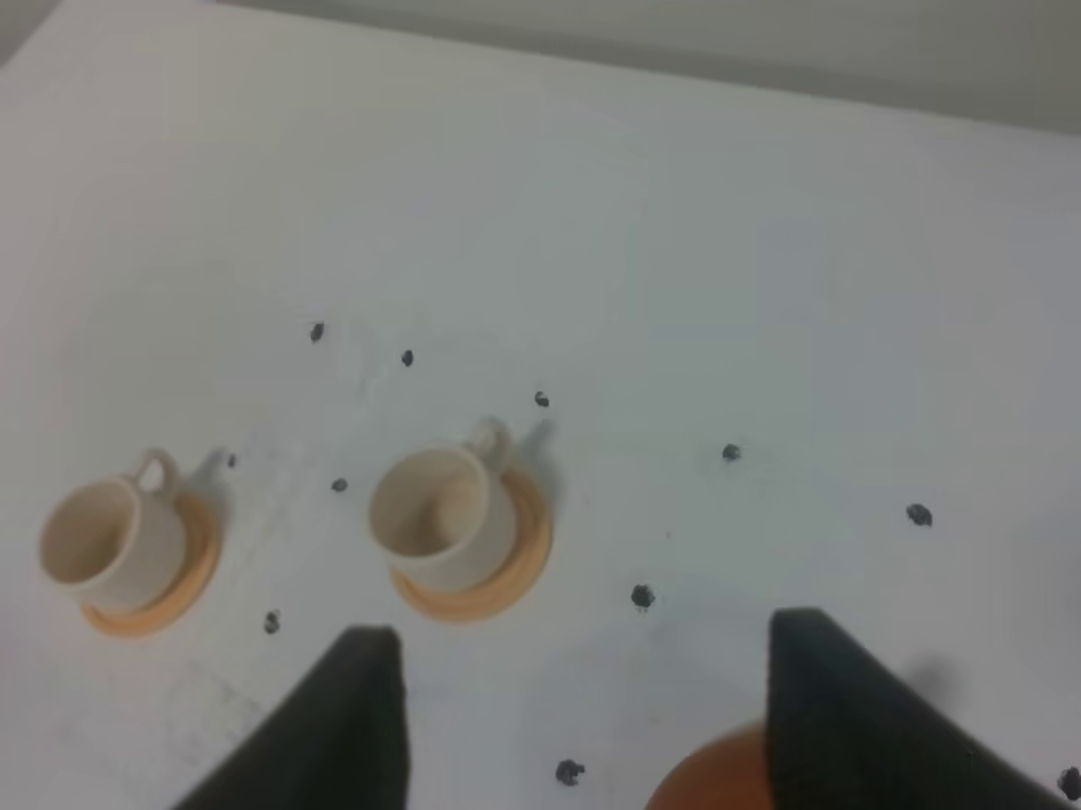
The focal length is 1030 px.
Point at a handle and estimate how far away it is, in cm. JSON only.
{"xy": [490, 442], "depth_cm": 44.1}
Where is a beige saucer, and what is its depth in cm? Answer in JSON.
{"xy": [166, 608], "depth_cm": 47.5}
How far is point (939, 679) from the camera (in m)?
0.362
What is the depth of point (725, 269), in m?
0.476
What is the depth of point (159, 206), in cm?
62.6
